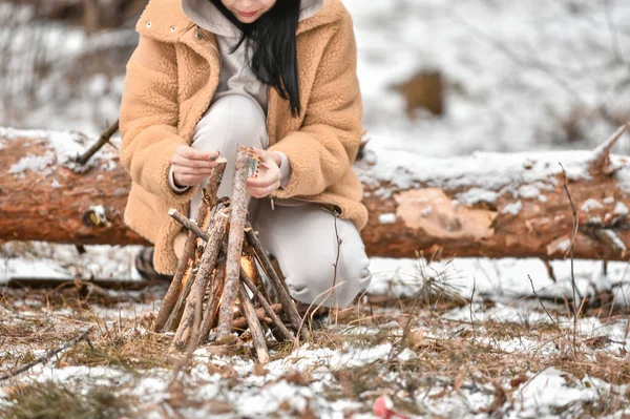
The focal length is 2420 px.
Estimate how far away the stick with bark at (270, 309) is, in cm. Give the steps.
Edge pixels: (240, 271), (293, 341)
Physical span: about 15.8 cm
Apparent span = sqrt((293 - 240)^2 + (341 - 271)^2) = 88 px
Distance from the camera = focal length * physical span / apparent span = 2420 * 15.8 / 88 = 434.5 cm
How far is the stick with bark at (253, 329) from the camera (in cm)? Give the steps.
Edge pixels: (242, 283), (266, 363)
Physical span: about 14.7 cm
Apparent span = sqrt((266 - 242)^2 + (363 - 283)^2) = 84 px
Distance from the camera = focal length * physical span / apparent span = 2420 * 14.7 / 84 = 423.5 cm
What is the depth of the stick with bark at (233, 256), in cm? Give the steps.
Edge pixels: (245, 147), (224, 338)
Physical span: about 33.8 cm
Apparent span = sqrt((245 - 224)^2 + (338 - 147)^2) = 192 px
Distance from the camera = focal length * physical span / apparent span = 2420 * 33.8 / 192 = 426.0 cm
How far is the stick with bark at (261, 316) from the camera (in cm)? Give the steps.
Edge pixels: (234, 313), (281, 310)
Physical span: about 8.5 cm
Apparent span = sqrt((281 - 234)^2 + (313 - 310)^2) = 47 px
Distance from the camera = focal length * physical span / apparent span = 2420 * 8.5 / 47 = 437.7 cm
